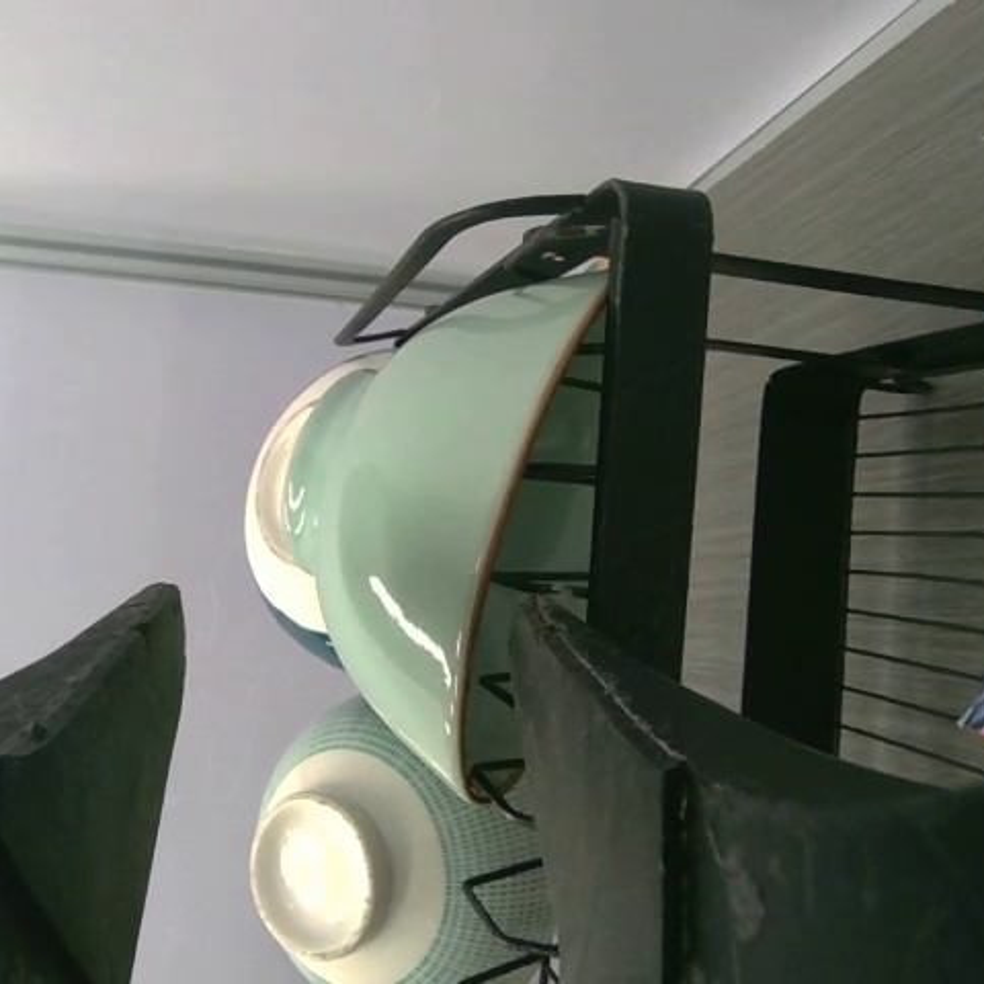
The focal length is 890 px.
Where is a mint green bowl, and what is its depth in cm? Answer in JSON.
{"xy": [462, 415], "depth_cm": 16.1}
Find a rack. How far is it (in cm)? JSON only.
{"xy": [872, 624], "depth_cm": 41.5}
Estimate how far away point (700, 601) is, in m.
0.557
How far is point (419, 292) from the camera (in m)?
0.822
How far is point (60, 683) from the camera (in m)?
0.098
